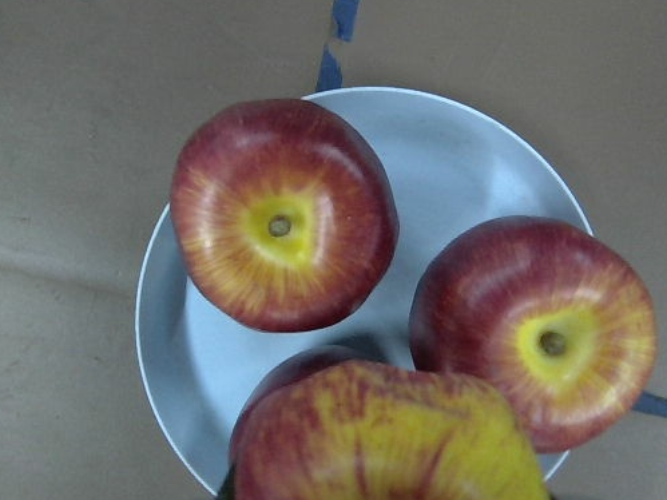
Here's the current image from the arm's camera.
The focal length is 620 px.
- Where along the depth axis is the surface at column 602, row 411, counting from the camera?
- It's about 7.5 in away.
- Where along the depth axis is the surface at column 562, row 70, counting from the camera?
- It's about 9.7 in away.
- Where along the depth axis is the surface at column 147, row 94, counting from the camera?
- It's about 9.9 in away.
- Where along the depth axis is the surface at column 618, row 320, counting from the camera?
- It's about 7.4 in away.
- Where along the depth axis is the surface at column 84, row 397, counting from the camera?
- It's about 10.4 in away.
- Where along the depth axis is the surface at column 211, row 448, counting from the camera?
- It's about 9.9 in away.
